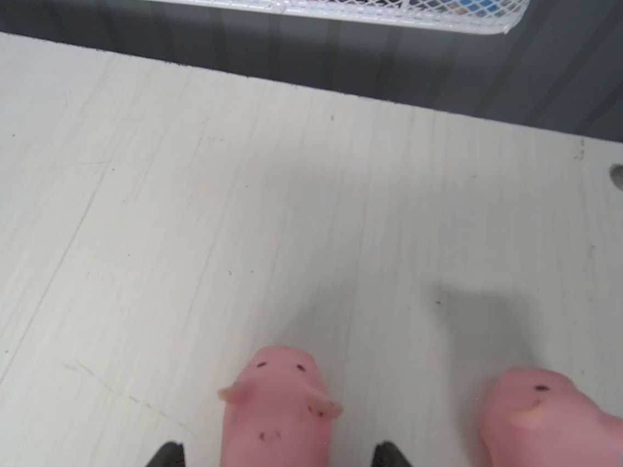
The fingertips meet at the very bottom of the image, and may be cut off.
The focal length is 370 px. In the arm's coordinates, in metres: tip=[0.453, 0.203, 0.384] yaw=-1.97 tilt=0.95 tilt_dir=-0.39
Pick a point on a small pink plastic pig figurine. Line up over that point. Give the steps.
Small pink plastic pig figurine: pixel (282, 411)
Going straight down, the gripper lands at: (274, 461)
Error right in the image ≈ 0.002 m
Error up in the image ≈ 0.012 m
Image right, in the arm's axes = (cos(yaw), sin(yaw)) = (cos(-1.97), sin(-1.97)) = (-0.389, -0.921)
Image up, in the arm's axes = (-sin(yaw), cos(yaw)) = (0.921, -0.389)
Move = error right · image right + error up · image up = 0.002 · (-0.389, -0.921) + 0.012 · (0.921, -0.389) = (0.010, -0.007) m
Target = tip + move = (0.453, 0.203) + (0.010, -0.007) = (0.463, 0.196) m
Distance to move = √(0.010² + (-0.007)²) = 0.012 m
Lined up already (within 0.02 m)? 0.012 < 0.02, so yes
